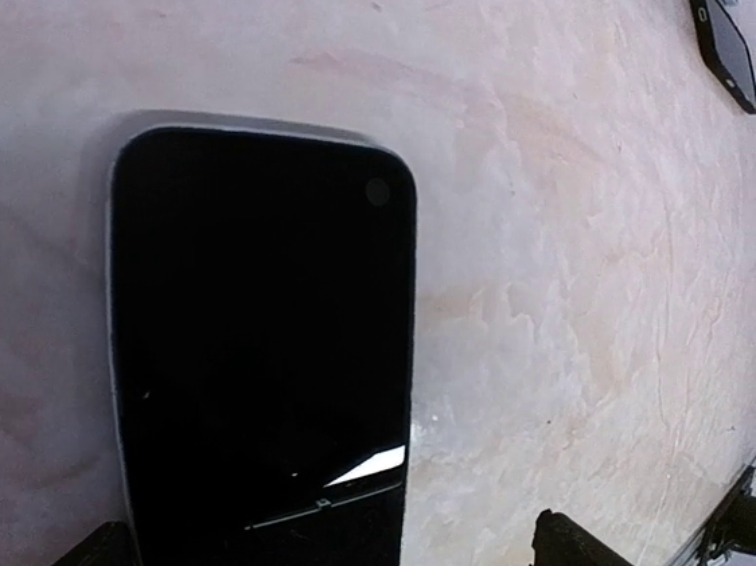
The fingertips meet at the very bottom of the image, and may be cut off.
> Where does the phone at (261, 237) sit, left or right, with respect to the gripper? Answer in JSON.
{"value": "left"}
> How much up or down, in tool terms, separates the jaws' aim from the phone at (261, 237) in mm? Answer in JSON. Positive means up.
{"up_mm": 59}
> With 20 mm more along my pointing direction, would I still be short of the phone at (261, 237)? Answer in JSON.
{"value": true}
